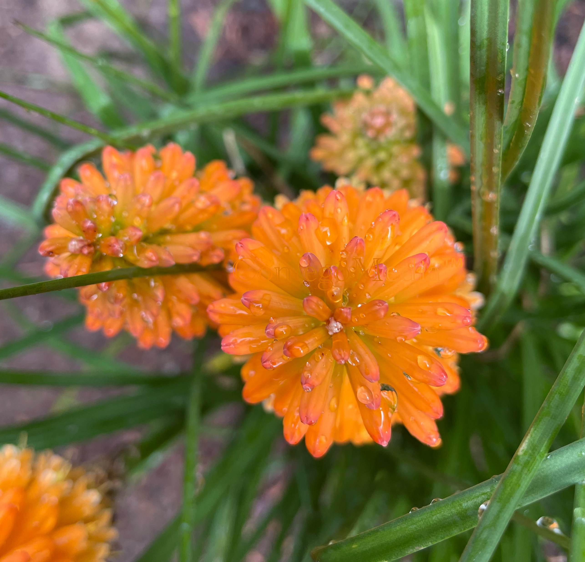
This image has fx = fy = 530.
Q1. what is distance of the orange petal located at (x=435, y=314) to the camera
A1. 121 mm

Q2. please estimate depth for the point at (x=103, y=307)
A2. 140 mm

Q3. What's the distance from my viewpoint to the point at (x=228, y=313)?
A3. 126 mm

